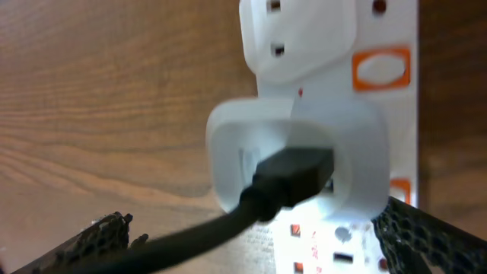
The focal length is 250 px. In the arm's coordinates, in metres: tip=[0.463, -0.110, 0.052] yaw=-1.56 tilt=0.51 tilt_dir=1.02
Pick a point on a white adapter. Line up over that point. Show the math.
White adapter: pixel (259, 125)
Going straight down, the gripper lands at: (285, 178)
Gap right in the picture ≈ 0.007 m (as if seen from straight overhead; perspective puts the point's pixel left of the landing spot)
Gap up in the picture ≈ 0.039 m
Picture right, in the arm's axes = (cos(yaw), sin(yaw)) = (cos(-1.56), sin(-1.56)) = (0.011, -1.000)
Picture up, in the arm's axes = (-sin(yaw), cos(yaw)) = (1.000, 0.011)
Move = gap right × picture right + gap up × picture up = 0.007 × (0.011, -1.000) + 0.039 × (1.000, 0.011) = (0.039, -0.007) m
Goal = tip + move = (0.463, -0.110) + (0.039, -0.007) = (0.502, -0.117) m
Distance to move = √(0.039² + (-0.007)²) = 0.040 m
Already lined up (within 0.02 m)? 0.040 ≥ 0.02, so no
